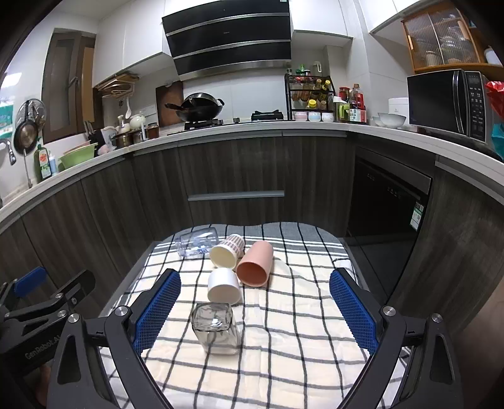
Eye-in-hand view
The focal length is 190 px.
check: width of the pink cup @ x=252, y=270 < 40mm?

no

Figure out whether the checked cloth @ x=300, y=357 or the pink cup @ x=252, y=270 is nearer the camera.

the checked cloth

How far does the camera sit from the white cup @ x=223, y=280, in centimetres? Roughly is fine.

37cm

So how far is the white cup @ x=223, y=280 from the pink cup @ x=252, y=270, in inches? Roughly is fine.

4in

